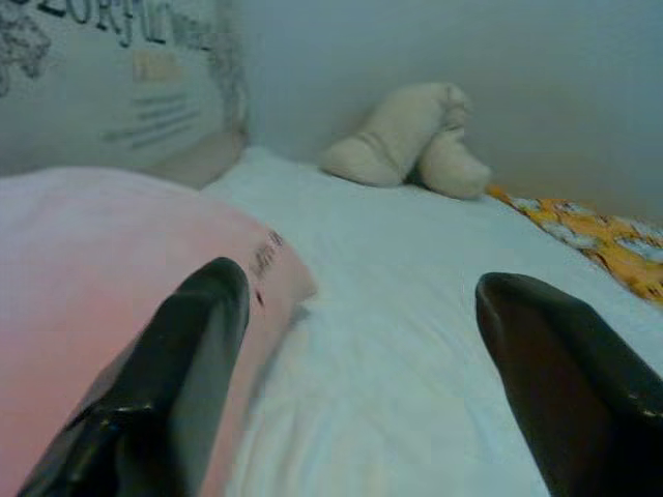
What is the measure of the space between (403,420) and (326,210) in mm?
532

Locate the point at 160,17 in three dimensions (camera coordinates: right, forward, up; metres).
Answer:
(-0.272, 0.663, 0.360)

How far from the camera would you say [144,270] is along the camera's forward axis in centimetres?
23.2

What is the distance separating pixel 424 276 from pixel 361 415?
31.0 centimetres

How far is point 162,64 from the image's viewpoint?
2.204ft

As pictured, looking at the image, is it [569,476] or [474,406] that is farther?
[474,406]

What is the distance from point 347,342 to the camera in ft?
1.369

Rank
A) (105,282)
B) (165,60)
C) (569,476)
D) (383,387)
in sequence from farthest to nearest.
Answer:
(165,60) → (383,387) → (105,282) → (569,476)

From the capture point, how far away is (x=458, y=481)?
0.951ft

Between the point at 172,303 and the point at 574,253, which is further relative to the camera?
the point at 574,253

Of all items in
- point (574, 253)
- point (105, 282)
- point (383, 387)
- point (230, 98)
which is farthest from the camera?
point (230, 98)

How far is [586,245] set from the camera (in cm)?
95.7

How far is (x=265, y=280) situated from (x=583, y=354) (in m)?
0.253

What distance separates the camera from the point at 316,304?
1.549 ft

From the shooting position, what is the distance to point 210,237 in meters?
0.295

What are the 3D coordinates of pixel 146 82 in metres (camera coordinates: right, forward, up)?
(-0.272, 0.616, 0.239)

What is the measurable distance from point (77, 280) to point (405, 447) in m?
0.244

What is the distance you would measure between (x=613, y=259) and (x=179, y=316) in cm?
103.7

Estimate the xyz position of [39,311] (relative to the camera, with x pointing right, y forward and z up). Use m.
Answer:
(-0.127, 0.183, -0.029)

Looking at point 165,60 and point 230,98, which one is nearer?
point 165,60

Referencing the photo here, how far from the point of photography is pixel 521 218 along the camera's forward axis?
42.84 inches

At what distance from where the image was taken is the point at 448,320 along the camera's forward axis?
499 mm

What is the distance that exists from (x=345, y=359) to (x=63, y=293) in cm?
25.2
